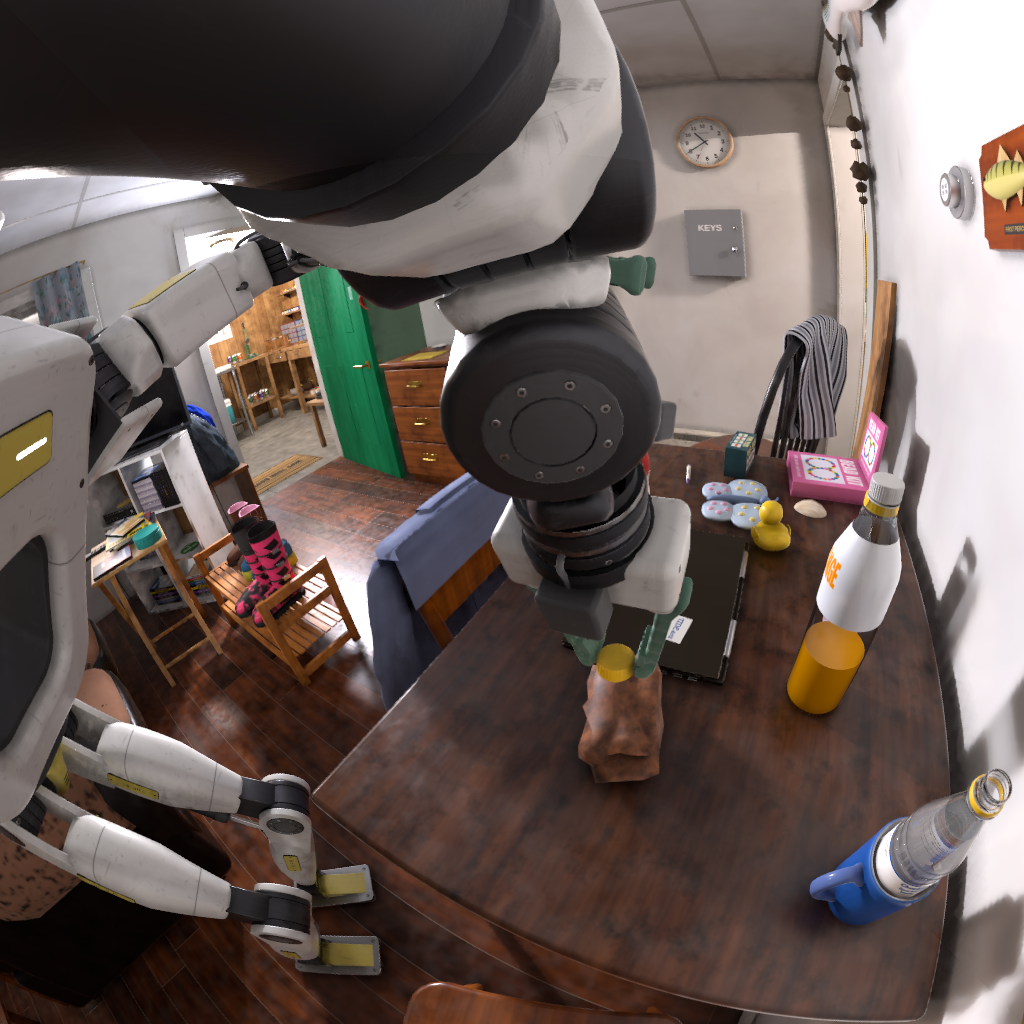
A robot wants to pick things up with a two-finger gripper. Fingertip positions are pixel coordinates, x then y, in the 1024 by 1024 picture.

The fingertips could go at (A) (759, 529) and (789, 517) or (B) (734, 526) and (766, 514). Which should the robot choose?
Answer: A

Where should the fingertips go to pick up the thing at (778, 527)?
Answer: [[750, 523], [791, 524]]

